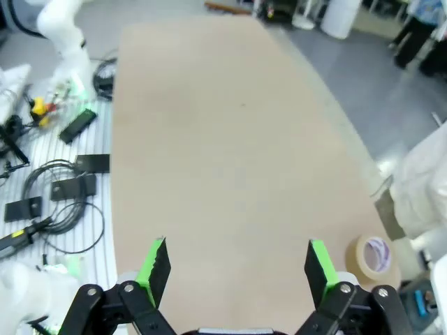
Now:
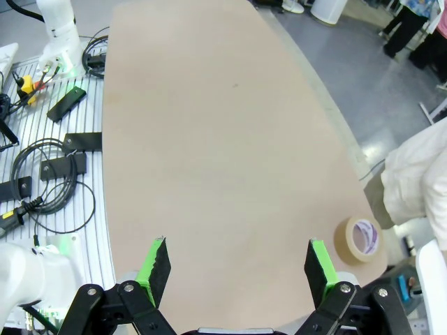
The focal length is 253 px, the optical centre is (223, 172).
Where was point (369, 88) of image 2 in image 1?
[381, 101]
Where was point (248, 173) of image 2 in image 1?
[256, 193]
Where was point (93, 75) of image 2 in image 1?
[104, 97]
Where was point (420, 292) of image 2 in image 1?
[436, 305]
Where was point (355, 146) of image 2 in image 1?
[368, 161]
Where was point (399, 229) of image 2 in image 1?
[415, 243]
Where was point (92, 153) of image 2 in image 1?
[102, 174]
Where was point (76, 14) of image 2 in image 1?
[86, 36]
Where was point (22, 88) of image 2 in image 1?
[33, 110]
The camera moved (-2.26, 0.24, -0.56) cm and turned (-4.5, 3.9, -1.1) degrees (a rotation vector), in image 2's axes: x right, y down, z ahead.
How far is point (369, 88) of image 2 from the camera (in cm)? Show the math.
In image 1: (381, 101)
Lens distortion: too large to triangulate
Estimated depth ≈ 238.2 cm
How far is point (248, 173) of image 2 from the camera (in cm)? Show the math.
In image 1: (256, 193)
Lens distortion: small
With the camera's turn undone = (256, 193) rotated by (4.5, -3.9, 1.1) degrees = (238, 173)
Disparity in x = 238 − 248 = -10 px
Pixels from centre = 238 − 223 = 15 px
Depth = (focal length × move right − pixels from centre × move ahead) / disparity = (253 × (-2.26) − 15 × (-0.56)) / (-10) = (-571.78 − (-8.4)) / (-10) = -563.38 / (-10) = 56.3 cm
